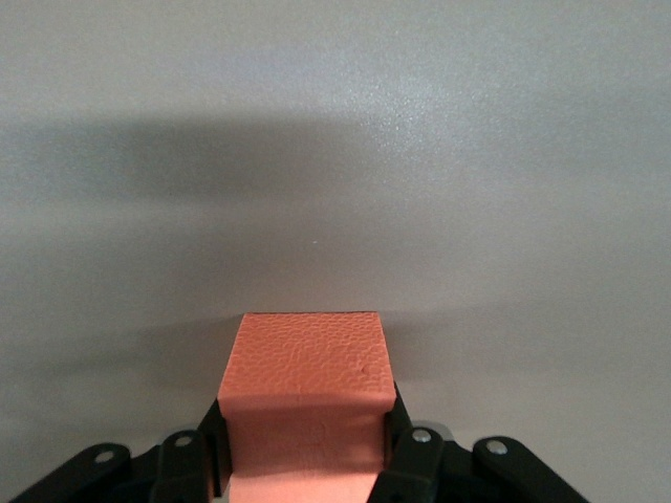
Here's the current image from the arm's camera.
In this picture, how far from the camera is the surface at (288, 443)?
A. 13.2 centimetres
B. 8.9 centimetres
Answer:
A. 13.2 centimetres
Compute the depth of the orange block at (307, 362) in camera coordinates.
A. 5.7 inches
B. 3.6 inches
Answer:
A. 5.7 inches
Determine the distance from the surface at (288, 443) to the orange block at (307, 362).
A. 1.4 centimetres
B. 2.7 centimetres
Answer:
B. 2.7 centimetres
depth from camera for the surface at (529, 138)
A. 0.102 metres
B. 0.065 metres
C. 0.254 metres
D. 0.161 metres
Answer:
D. 0.161 metres
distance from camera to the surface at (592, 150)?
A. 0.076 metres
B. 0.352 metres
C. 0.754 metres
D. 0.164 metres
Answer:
D. 0.164 metres
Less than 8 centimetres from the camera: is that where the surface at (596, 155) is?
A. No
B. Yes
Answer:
A. No
